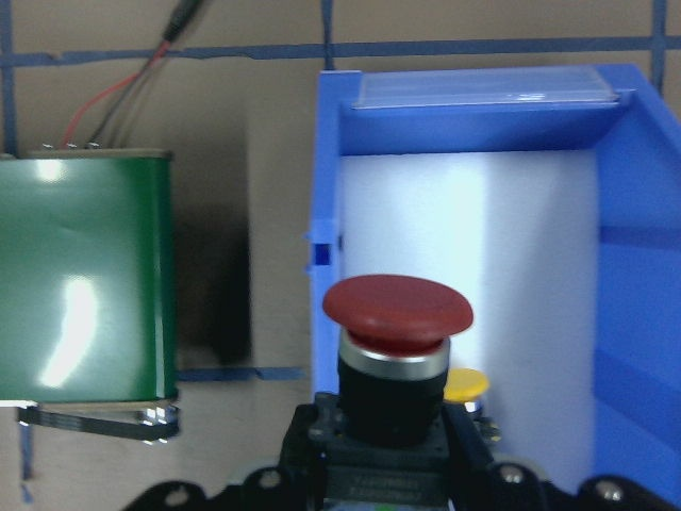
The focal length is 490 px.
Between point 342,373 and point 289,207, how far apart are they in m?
0.236

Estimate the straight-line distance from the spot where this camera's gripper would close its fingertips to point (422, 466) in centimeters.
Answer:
3.5

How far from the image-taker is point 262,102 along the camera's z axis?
354mm

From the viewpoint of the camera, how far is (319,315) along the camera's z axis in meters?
0.242

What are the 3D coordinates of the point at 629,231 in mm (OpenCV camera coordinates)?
(180, -15, 310)

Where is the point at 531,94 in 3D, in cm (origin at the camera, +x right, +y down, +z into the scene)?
(11.3, -9.7, 29.6)

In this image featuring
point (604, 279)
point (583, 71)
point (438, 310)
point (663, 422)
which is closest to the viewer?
point (438, 310)

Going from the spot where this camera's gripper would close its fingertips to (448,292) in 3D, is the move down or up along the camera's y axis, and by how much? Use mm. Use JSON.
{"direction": "up", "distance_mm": 47}

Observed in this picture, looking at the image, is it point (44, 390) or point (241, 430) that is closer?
point (44, 390)

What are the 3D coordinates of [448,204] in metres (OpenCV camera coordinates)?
(0.073, -0.035, 0.341)

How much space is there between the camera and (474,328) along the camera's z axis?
0.345m

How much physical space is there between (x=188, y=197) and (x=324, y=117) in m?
0.126

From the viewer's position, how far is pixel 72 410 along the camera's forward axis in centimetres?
30.1

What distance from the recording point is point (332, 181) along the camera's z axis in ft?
0.879

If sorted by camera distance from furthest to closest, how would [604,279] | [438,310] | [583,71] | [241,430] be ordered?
[241,430], [604,279], [583,71], [438,310]

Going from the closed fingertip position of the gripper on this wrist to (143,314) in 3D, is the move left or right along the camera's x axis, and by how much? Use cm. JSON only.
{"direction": "left", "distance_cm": 13.1}

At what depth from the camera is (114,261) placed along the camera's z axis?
0.963 ft

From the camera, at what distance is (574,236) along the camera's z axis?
34.2 centimetres

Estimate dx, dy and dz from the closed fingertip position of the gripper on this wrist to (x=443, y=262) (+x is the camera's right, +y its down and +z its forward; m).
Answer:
(0.058, -0.053, 0.182)

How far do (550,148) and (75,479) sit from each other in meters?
0.426

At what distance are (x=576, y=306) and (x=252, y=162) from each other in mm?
250

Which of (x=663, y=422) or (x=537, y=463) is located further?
(x=537, y=463)

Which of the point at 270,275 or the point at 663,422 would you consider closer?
the point at 663,422

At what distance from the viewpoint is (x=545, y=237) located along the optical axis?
1.123ft

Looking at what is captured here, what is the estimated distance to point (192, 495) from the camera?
105 millimetres

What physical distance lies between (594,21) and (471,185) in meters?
0.152

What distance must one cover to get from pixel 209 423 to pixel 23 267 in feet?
0.557
